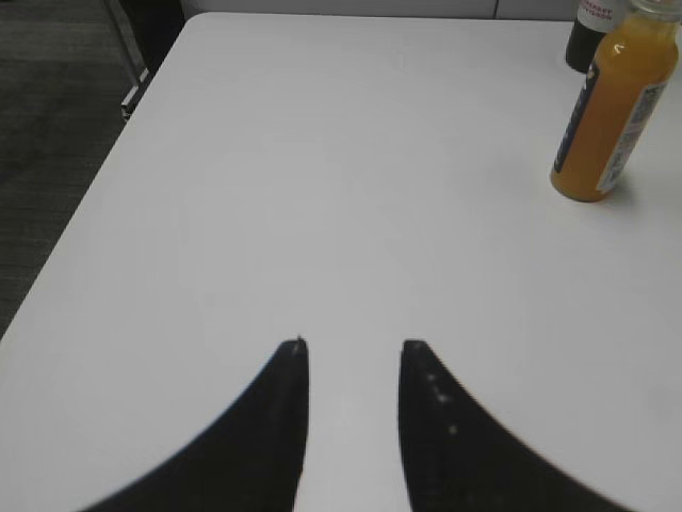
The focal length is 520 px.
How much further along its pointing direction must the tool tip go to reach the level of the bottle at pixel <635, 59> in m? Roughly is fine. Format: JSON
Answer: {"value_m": 0.29}
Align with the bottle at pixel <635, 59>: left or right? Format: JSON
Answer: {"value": "right"}
